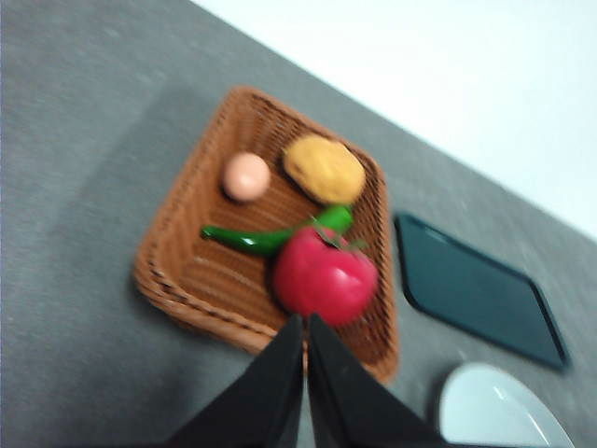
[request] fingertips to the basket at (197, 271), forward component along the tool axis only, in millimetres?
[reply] 193 millimetres.
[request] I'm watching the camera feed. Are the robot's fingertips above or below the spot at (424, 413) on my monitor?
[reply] Above.
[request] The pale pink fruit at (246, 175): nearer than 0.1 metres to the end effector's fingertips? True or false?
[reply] False.
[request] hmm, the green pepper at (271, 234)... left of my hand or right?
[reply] Left.
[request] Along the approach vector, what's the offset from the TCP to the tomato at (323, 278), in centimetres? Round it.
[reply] 16 centimetres.
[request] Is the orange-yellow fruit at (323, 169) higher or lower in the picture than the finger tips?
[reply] Higher.
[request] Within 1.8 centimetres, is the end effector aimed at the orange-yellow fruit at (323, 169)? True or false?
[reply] False.
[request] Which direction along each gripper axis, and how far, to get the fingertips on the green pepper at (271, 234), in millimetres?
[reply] 30 millimetres to the left / 66 millimetres down / 237 millimetres forward.
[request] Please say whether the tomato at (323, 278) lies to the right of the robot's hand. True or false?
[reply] True.
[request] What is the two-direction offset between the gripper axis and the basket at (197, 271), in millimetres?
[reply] 86 millimetres to the left / 80 millimetres down.
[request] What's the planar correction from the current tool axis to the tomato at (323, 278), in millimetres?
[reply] 12 millimetres to the right / 71 millimetres down.
